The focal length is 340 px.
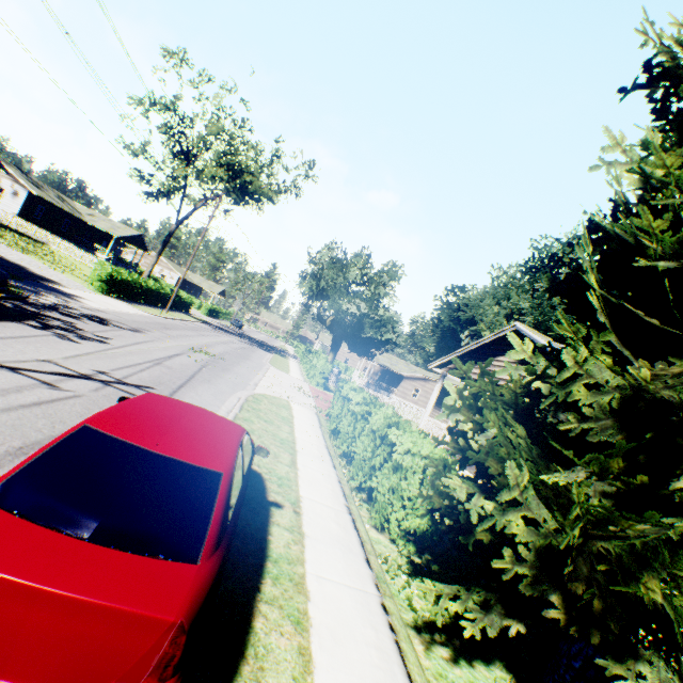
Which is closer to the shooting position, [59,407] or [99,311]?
[59,407]

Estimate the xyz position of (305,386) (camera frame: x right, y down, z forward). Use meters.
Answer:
(-2.56, 3.25, 24.45)

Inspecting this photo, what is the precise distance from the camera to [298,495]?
680 centimetres

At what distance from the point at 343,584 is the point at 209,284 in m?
82.2

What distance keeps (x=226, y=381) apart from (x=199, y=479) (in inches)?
480

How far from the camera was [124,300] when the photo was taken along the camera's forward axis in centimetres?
2627

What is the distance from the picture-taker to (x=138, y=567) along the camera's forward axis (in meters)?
2.21

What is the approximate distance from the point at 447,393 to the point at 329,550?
22219 millimetres

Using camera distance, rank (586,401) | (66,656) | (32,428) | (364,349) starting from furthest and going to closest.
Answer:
(364,349)
(32,428)
(586,401)
(66,656)

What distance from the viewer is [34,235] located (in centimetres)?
3553

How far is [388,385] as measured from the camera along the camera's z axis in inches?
2185

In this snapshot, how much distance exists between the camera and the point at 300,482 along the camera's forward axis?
748 centimetres

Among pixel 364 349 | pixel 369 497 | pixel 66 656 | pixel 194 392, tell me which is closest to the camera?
pixel 66 656

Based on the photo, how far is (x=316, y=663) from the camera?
339 centimetres

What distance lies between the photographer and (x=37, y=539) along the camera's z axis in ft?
6.88

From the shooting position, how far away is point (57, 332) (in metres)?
10.7

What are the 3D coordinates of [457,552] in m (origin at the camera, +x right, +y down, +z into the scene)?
(2.64, 4.81, 7.79)

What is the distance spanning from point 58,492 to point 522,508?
3.84m

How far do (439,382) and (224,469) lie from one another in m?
15.2

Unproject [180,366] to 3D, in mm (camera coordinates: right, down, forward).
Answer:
(-6386, 997, 13578)

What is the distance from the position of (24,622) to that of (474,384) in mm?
4547

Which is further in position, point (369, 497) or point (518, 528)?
point (369, 497)
